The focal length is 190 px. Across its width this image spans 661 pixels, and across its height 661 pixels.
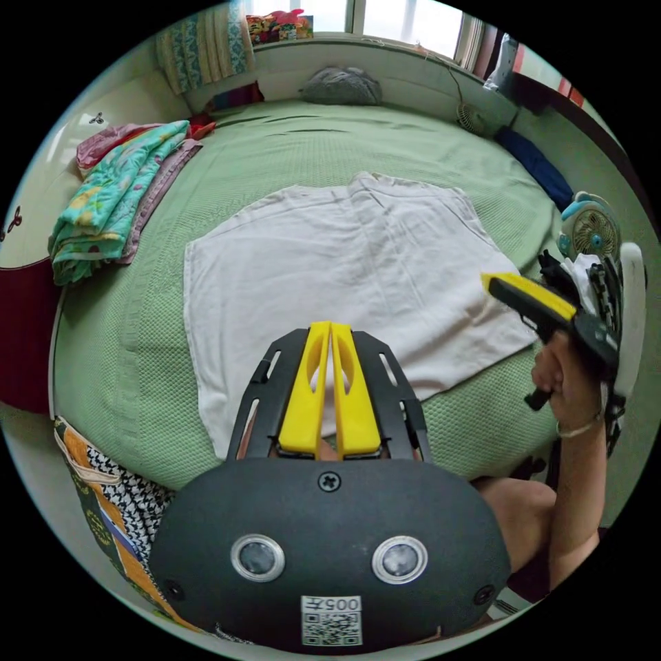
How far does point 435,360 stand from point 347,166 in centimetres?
46.1

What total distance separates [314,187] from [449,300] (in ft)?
1.08

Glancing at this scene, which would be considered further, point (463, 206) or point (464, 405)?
point (463, 206)

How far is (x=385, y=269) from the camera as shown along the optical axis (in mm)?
280

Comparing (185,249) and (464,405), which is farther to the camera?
(185,249)

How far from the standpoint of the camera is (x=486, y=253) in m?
0.30

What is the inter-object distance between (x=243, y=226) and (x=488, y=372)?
48.4 cm

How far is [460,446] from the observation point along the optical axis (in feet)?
0.75

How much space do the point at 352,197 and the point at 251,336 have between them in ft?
0.98

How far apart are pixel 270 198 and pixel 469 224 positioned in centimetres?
42.4

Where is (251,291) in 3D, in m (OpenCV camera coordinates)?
(-0.117, -0.063, 0.259)

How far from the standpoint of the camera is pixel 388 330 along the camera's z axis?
9.99 inches

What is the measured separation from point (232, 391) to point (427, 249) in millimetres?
382

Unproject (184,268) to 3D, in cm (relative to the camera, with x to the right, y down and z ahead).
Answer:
(-27.2, -12.1, 27.8)

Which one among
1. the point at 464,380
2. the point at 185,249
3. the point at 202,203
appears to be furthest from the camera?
the point at 202,203

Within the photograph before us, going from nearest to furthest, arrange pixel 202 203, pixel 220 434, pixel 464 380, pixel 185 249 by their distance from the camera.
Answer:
1. pixel 220 434
2. pixel 464 380
3. pixel 185 249
4. pixel 202 203

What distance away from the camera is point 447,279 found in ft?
0.92

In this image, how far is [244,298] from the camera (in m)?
0.26

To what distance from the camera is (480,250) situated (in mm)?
302

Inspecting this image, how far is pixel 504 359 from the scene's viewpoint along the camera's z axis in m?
0.26

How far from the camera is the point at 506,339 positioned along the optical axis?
260 millimetres

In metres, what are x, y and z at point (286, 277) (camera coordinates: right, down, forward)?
(-0.067, -0.083, 0.266)
